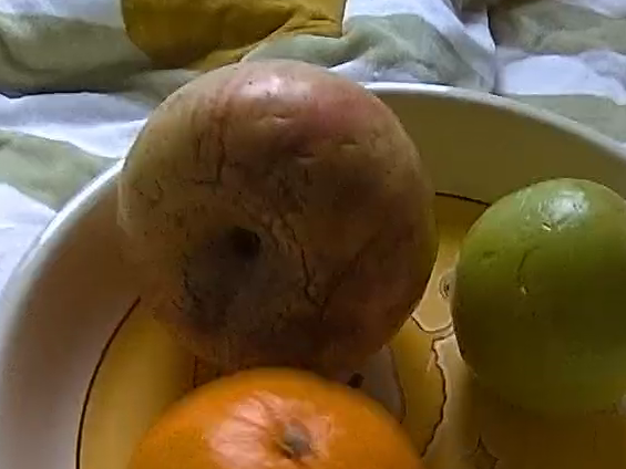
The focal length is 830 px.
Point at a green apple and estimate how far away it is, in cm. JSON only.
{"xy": [562, 288], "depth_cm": 16.7}
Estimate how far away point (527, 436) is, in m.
0.19
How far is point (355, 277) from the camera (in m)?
0.16
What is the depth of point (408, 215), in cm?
16.3
